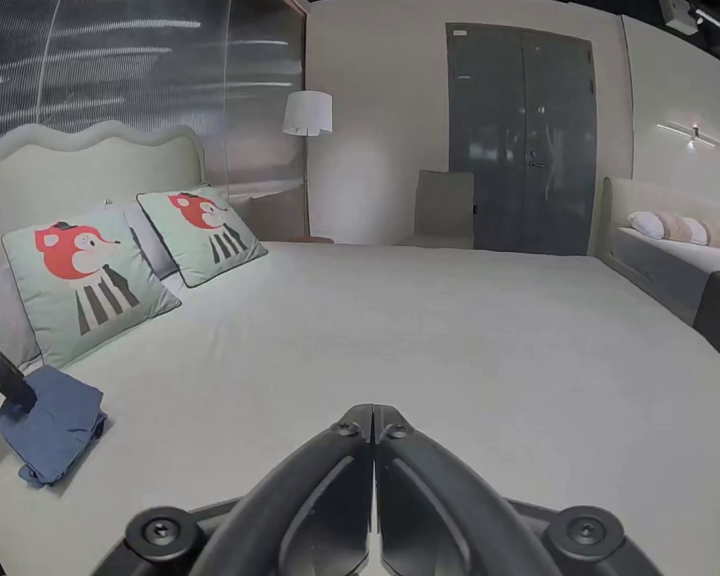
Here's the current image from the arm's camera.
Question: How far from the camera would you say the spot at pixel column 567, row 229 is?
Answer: 2.42 m

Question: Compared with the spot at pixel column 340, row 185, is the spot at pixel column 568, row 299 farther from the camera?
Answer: no

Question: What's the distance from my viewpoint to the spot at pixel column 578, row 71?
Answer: 1.82 m

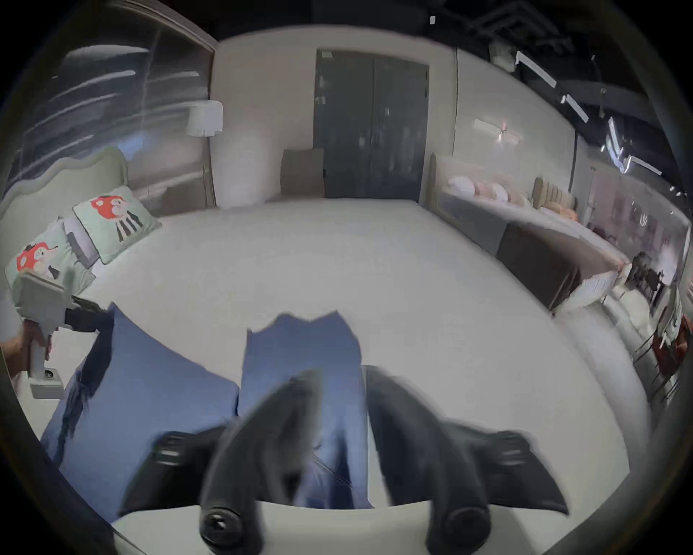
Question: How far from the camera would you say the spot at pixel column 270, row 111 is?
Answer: 1.81 m

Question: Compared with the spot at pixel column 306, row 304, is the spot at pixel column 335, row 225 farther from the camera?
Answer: yes

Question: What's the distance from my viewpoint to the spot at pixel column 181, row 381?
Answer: 0.19 m

